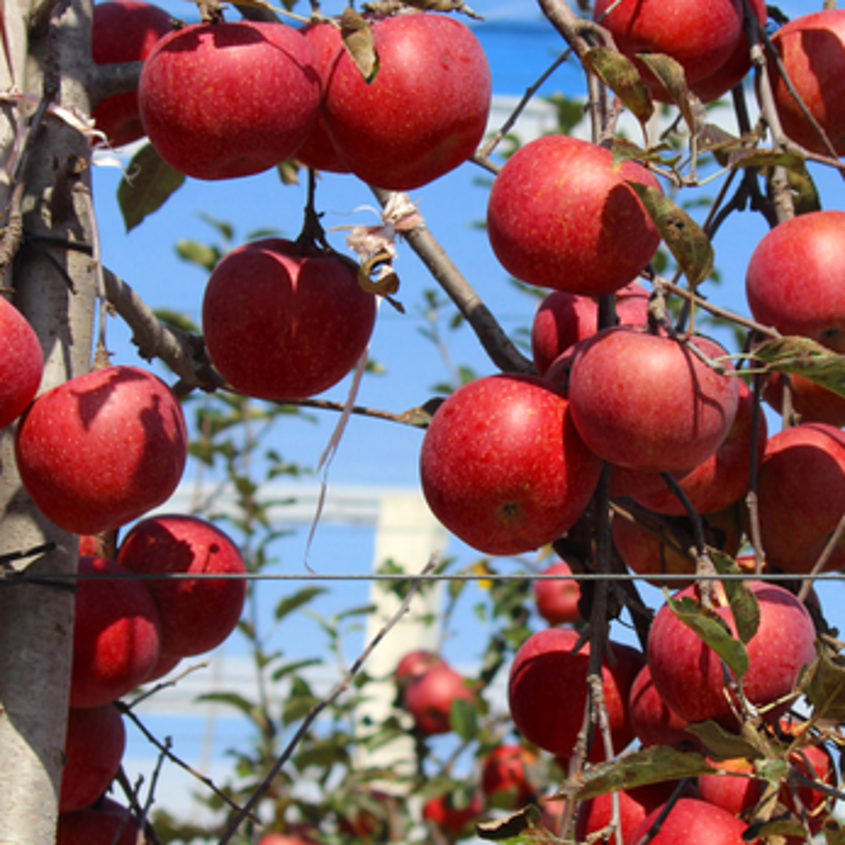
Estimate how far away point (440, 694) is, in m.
2.754
